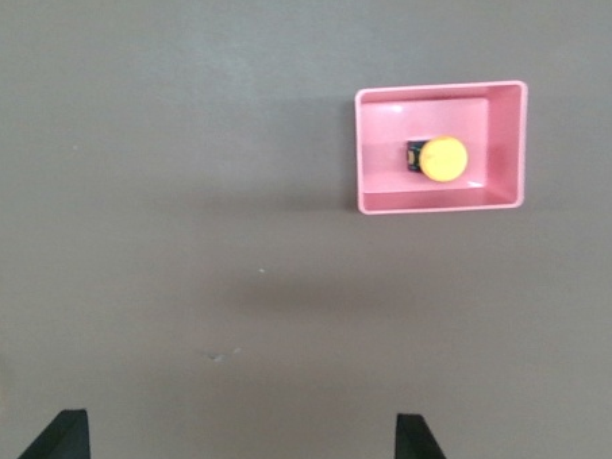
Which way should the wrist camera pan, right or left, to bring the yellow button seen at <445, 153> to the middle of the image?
right

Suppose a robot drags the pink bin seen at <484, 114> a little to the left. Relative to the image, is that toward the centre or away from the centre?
toward the centre

